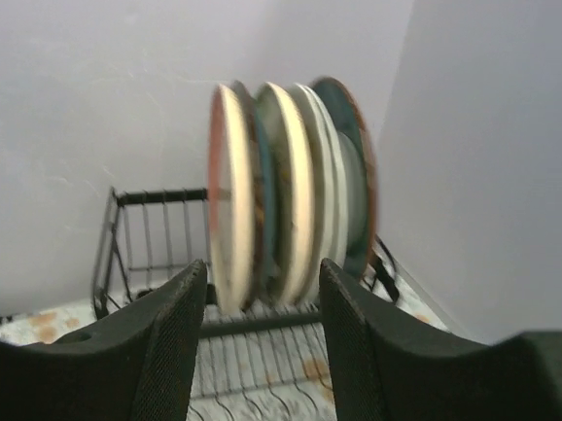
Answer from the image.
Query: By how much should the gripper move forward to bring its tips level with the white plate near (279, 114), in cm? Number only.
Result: 17.3
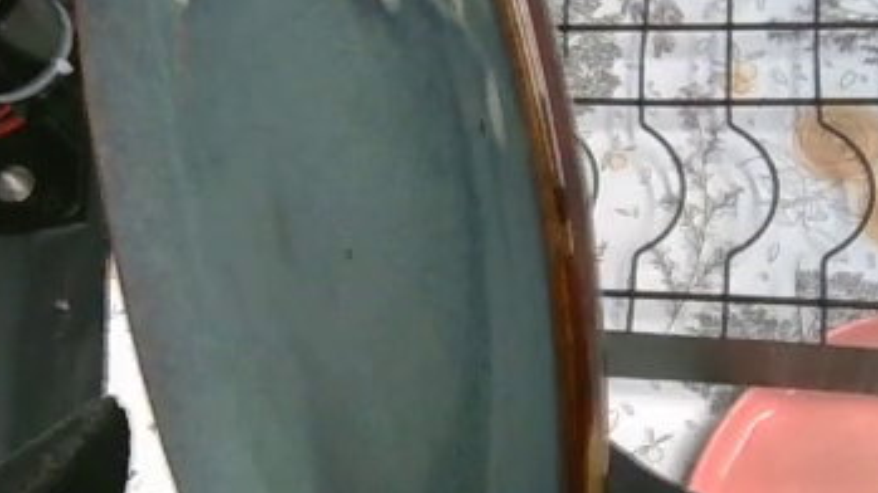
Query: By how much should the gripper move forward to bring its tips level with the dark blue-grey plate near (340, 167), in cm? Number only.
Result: 2.8
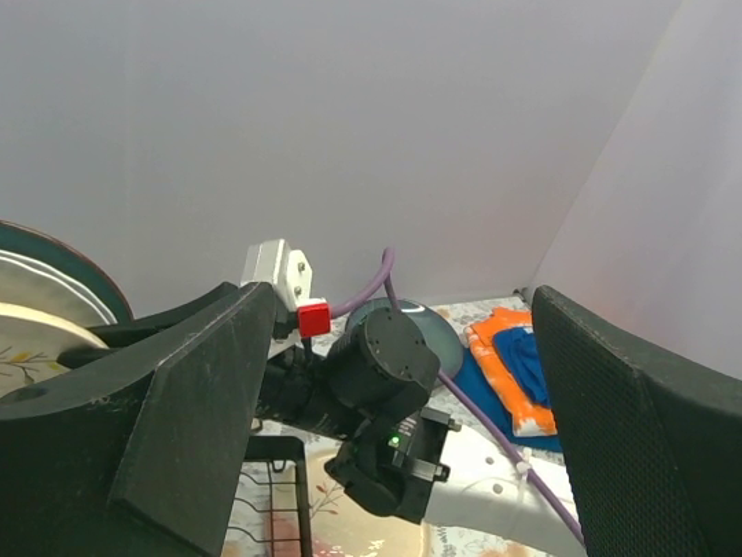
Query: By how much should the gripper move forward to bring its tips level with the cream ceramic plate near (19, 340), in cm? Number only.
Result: 8.0
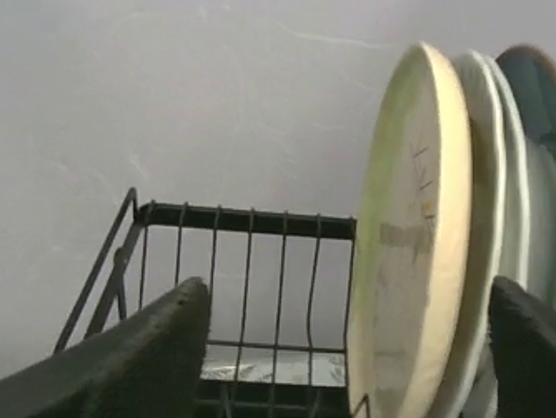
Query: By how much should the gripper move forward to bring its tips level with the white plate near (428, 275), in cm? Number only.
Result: 6.0
